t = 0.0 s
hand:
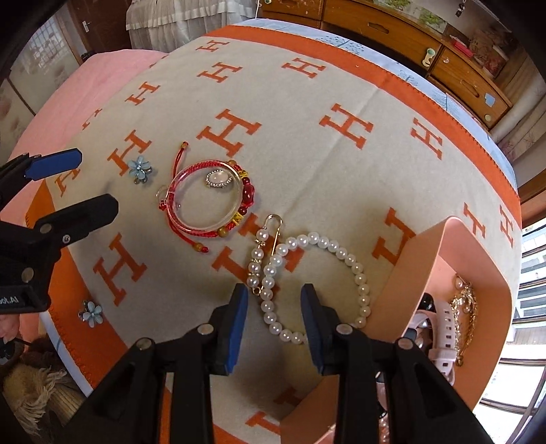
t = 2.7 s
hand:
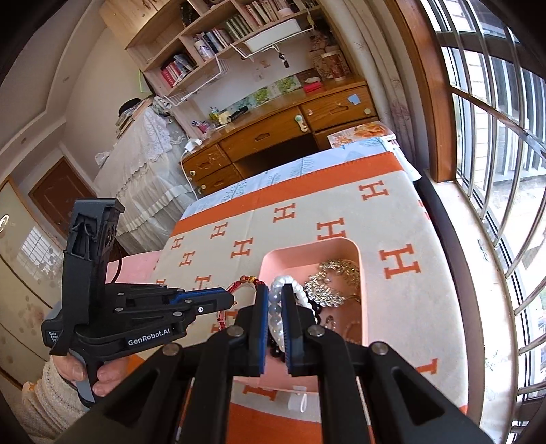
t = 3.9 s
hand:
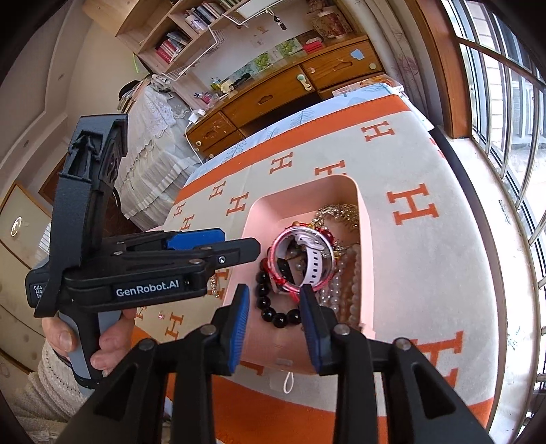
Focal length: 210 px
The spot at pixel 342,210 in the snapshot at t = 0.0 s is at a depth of 144 mm.
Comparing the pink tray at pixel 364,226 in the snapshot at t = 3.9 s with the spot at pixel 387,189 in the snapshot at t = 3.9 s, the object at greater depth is the spot at pixel 387,189 in the snapshot at t = 3.9 s.
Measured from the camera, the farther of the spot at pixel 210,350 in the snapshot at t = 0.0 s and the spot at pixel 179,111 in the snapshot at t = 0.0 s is the spot at pixel 179,111 in the snapshot at t = 0.0 s.
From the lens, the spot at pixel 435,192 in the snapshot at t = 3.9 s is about 162 mm away.
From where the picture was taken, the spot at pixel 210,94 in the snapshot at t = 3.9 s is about 1238 mm away.
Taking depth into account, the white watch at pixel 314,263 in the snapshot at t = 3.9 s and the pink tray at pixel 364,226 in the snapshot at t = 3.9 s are 51 mm apart.
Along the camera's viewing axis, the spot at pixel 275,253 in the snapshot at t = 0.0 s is 132 mm out.
